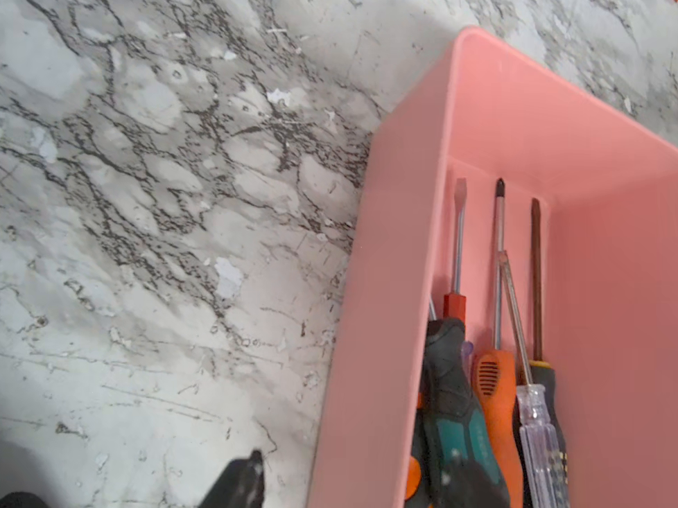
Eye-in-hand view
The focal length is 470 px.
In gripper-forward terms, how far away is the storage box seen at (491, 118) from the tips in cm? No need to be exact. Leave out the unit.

17

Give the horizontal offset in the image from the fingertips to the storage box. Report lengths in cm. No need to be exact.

7 right

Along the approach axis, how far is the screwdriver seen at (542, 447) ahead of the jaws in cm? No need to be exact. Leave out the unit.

10

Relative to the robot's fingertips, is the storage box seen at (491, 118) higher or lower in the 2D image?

higher

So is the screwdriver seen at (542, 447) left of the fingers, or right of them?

right

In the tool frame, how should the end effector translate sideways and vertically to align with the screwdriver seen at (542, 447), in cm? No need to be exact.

9 right / 11 down

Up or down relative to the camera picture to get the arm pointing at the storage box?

up

